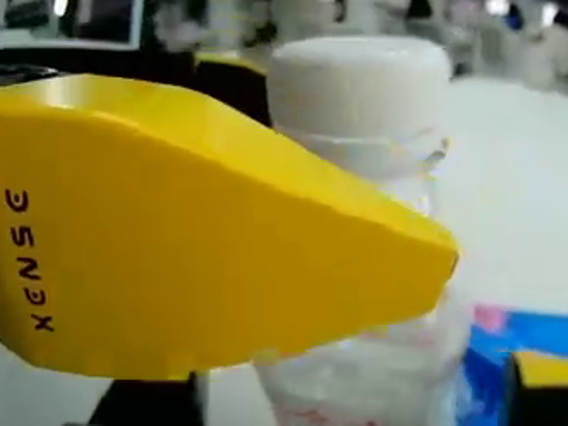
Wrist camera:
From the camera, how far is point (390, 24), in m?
It's about 2.850 m away.

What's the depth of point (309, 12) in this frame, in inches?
Depth: 151.8 in.

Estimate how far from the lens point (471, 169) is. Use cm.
Maybe 39.8 cm.

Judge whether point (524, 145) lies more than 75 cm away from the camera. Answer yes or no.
No

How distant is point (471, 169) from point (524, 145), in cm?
That's roughly 14.1 cm.

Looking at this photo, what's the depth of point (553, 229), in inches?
About 10.7 in.

